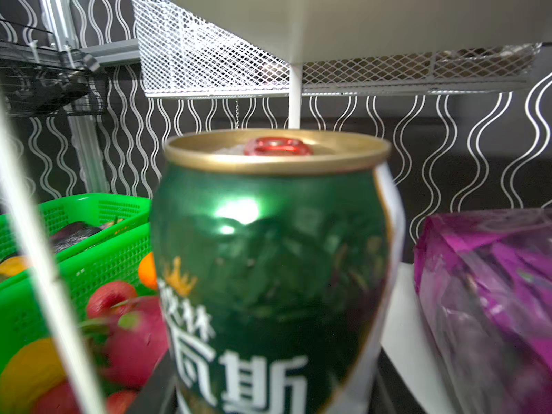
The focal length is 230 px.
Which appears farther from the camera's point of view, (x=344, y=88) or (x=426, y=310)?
(x=344, y=88)

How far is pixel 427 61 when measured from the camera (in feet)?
0.572

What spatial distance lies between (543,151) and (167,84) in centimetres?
43.9

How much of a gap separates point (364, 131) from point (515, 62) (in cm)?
18.2

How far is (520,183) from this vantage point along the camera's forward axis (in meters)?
0.283

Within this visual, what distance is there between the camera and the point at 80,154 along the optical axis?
568 millimetres

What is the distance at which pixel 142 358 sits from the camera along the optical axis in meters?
0.228

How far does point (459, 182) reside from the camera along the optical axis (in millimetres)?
308

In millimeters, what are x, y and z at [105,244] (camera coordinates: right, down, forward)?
(-268, 54, 357)

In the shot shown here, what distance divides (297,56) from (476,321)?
18.5 centimetres

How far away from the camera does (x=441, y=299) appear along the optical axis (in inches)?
5.08

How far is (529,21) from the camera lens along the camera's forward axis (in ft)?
0.388

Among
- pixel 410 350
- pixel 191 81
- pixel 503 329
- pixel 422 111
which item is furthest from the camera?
pixel 422 111

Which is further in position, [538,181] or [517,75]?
[538,181]

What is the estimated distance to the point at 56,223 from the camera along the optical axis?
527mm

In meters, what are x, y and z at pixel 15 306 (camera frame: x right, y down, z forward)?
(-0.307, 0.110, 0.265)

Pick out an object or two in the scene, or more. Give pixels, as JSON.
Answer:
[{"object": "green can", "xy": [272, 268]}]

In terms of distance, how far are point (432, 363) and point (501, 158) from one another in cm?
27.3
